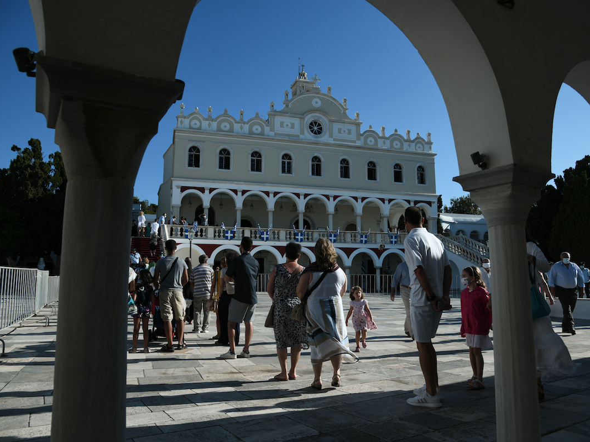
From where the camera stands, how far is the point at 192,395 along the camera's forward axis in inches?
170

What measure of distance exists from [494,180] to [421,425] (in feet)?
6.81

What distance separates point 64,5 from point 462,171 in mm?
3271

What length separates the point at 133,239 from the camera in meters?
20.7

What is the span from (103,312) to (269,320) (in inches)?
131

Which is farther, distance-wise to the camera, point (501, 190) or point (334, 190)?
point (334, 190)

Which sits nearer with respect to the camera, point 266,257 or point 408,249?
point 408,249

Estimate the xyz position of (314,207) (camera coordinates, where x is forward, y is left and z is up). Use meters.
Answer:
(32.23, -1.45, 1.00)

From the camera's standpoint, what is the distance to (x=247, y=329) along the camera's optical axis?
6.26 meters

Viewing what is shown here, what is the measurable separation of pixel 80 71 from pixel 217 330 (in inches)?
280

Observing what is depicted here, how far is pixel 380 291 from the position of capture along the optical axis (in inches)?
1078

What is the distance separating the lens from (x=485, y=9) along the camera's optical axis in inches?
139

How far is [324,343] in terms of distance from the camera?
177 inches

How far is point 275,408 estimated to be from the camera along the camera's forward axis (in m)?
3.90

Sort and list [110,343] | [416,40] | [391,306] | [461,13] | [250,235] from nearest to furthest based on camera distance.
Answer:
1. [110,343]
2. [461,13]
3. [416,40]
4. [391,306]
5. [250,235]

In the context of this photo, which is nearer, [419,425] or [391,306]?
[419,425]

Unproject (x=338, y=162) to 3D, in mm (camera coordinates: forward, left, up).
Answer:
(31260, -3127, 4253)

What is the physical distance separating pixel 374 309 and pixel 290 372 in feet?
35.1

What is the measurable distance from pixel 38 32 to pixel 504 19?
346cm

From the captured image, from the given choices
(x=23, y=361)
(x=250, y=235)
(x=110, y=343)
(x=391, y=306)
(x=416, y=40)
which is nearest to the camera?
(x=110, y=343)

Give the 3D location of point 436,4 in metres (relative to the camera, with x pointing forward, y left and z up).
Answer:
(3.48, -1.14, 1.75)

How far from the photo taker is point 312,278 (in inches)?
184

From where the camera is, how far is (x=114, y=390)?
2144 mm
